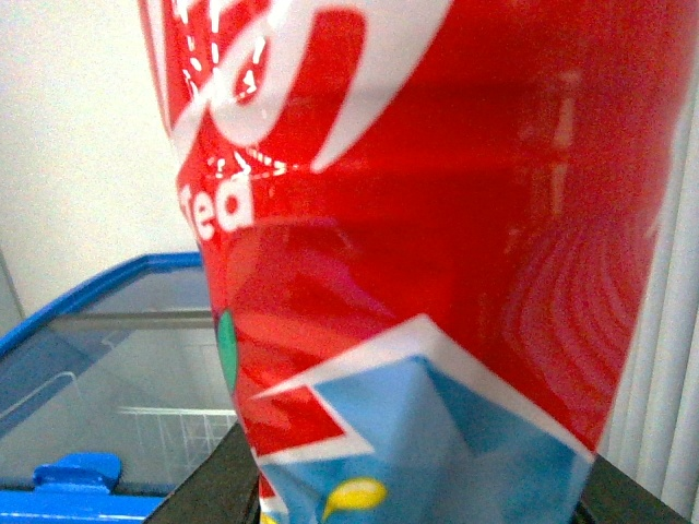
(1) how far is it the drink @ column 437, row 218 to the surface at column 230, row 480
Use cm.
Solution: 4.7 cm
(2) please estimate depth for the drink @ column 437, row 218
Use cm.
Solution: 5.6 cm
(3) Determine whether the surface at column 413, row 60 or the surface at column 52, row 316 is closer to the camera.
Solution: the surface at column 413, row 60
